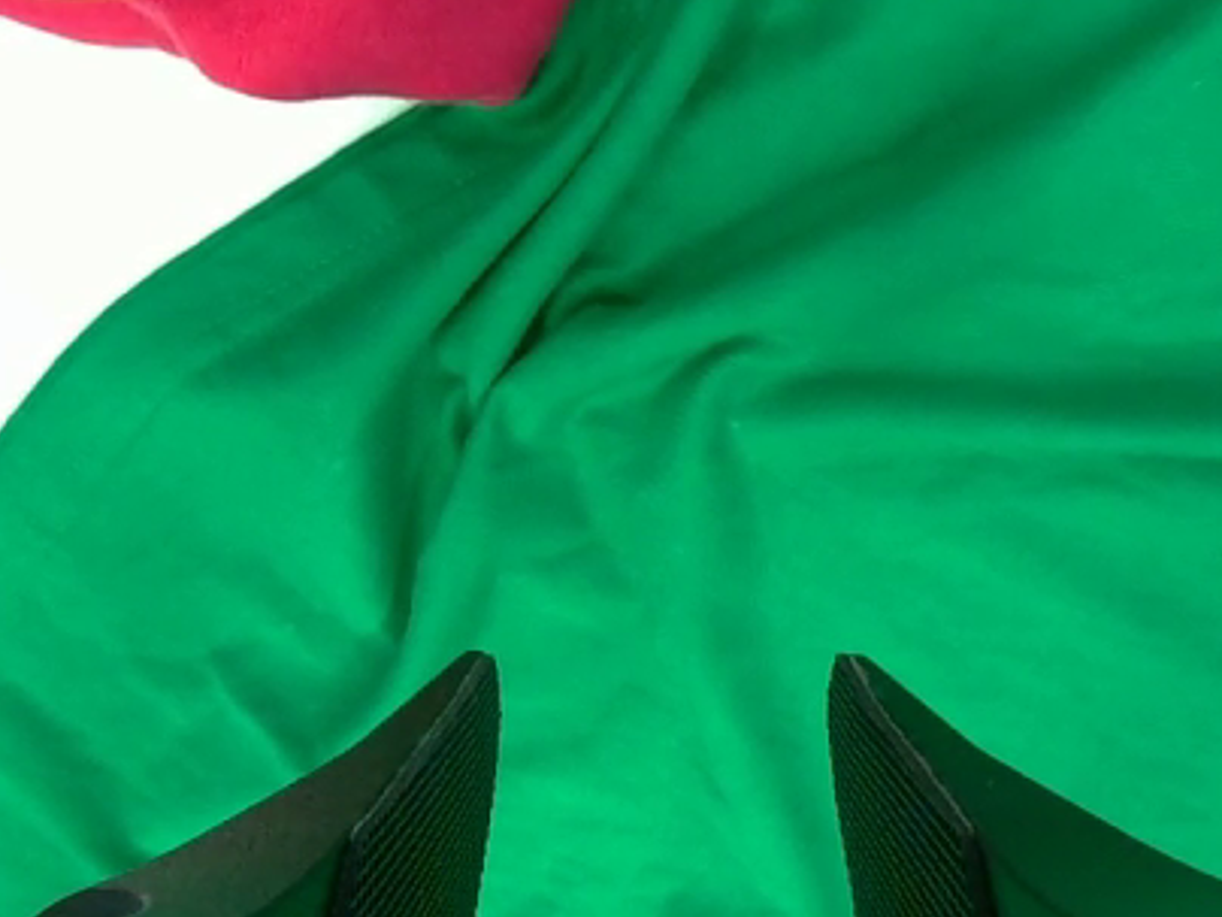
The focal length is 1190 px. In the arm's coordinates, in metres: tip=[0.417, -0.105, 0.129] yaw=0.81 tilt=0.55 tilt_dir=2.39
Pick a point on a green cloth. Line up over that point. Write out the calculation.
Green cloth: at (1051, 261)
Where the gripper would land: (667, 458)
Gap right in the picture ≈ 0.079 m
Gap up in the picture ≈ 0.042 m
Picture right, in the arm's axes = (cos(yaw), sin(yaw)) = (cos(0.81), sin(0.81)) = (0.689, 0.724)
Picture up, in the arm's axes = (-sin(yaw), cos(yaw)) = (-0.724, 0.689)
Move = gap right · picture right + gap up · picture up = 0.079 · (0.689, 0.724) + 0.042 · (-0.724, 0.689) = (0.024, 0.086) m
Goal = tip + move = (0.417, -0.105) + (0.024, 0.086) = (0.441, -0.019) m
Length of the move = √(0.024² + 0.086²) = 0.089 m
Lined up already (within 0.02 m)? 0.089 ≥ 0.02, so no
